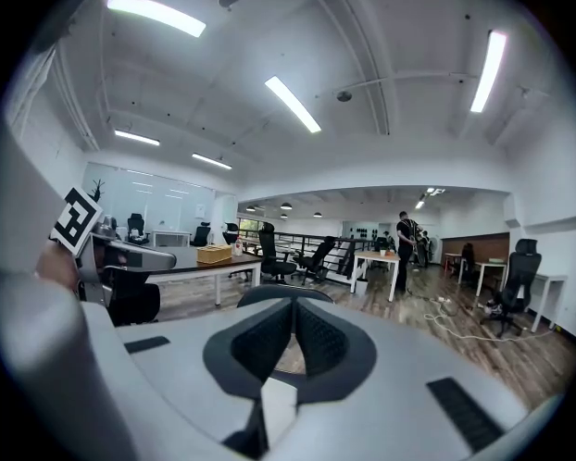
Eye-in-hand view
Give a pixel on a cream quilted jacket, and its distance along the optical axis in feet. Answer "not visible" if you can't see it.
not visible
